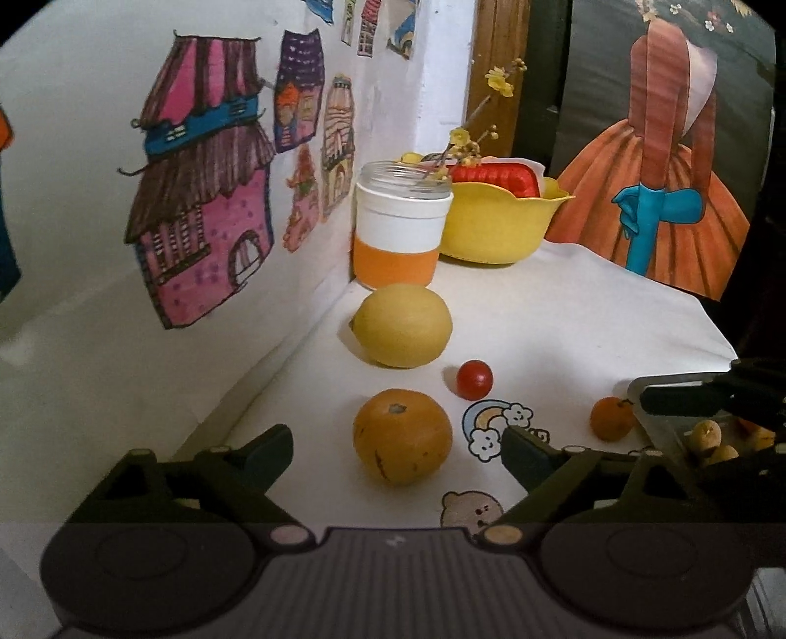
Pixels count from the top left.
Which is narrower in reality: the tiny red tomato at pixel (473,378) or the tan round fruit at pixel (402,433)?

the tiny red tomato

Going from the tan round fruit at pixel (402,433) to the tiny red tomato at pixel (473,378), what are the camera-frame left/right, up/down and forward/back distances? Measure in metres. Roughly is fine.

right by 0.04 m / up by 0.02 m / forward by 0.07 m

